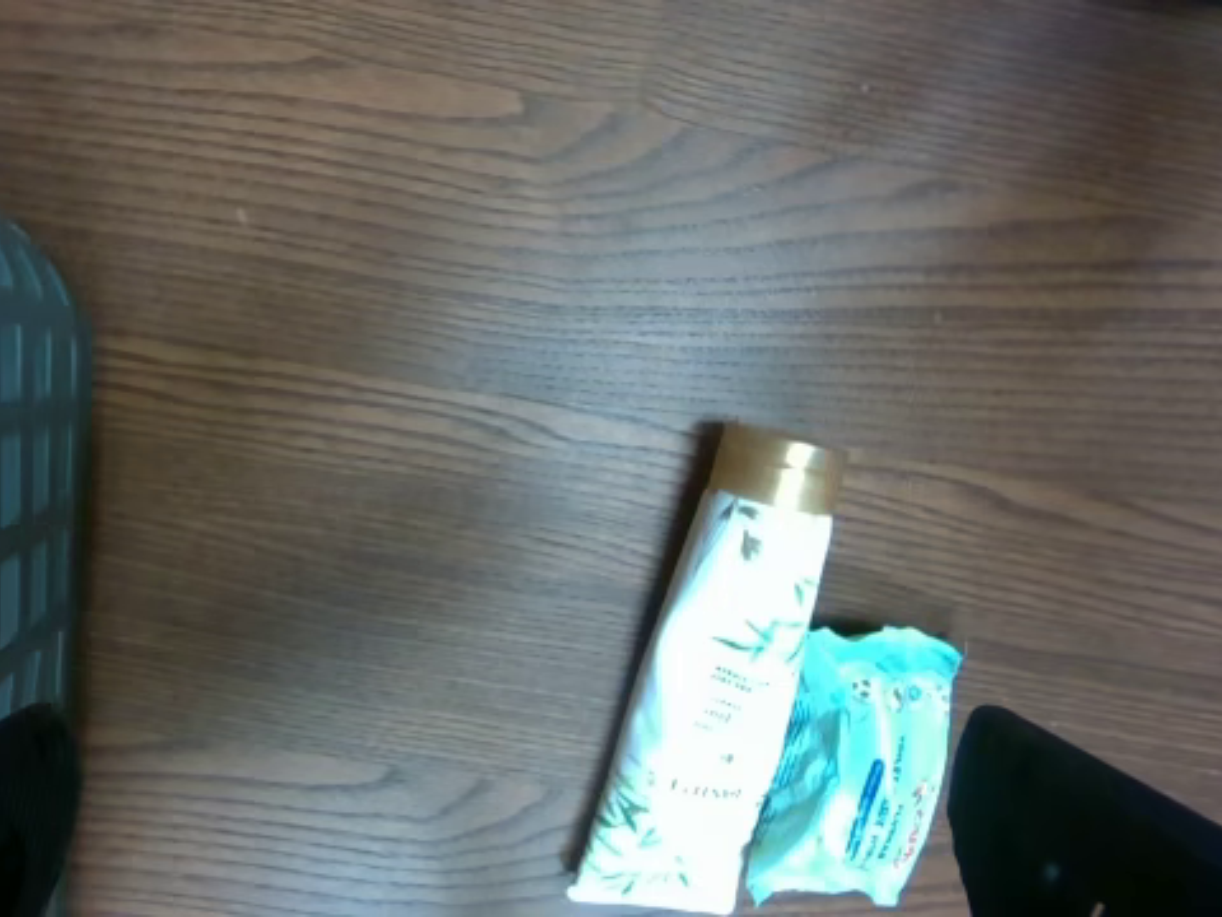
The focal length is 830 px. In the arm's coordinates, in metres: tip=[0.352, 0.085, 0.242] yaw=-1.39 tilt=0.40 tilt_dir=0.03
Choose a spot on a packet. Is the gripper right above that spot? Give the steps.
Packet: pixel (846, 818)
Where the gripper would land: (462, 508)
Error right in the image ≈ 0.154 m
Error up in the image ≈ -0.122 m
Image right, in the arm's axes = (cos(yaw), sin(yaw)) = (cos(-1.39), sin(-1.39)) = (0.180, -0.984)
Image up, in the arm's axes = (-sin(yaw), cos(yaw)) = (0.984, 0.180)
Move = error right × image right + error up × image up = 0.154 × (0.180, -0.984) + (-0.122) × (0.984, 0.180) = (-0.092, -0.173) m
New position = tip + move = (0.352, 0.085) + (-0.092, -0.173) = (0.260, -0.088) m
Distance to move = √((-0.092)² + (-0.173)²) = 0.196 m
Lined up (within 0.02 m)? 0.196 ≥ 0.02, so no
